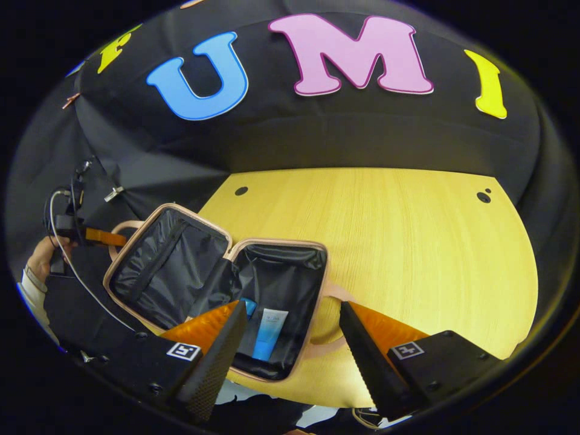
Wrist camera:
I wonder if the point at (385, 225) is further away from the camera than the point at (434, 324). Return a boolean.
True
I wonder if the point at (132, 210) is further away from the camera than the point at (222, 106). Return a boolean.
True
I wonder if the point at (364, 123) is further away from the camera than the point at (296, 148). Return a boolean.
False
Next, the distance between the point at (296, 148) and the point at (385, 225). Round it. Answer in a sentence.
The point at (296, 148) and the point at (385, 225) are 15 inches apart.
Quick one: depth of the point at (312, 289)? Round it. Answer in a sentence.
In this image, the depth of the point at (312, 289) is roughly 15 inches.
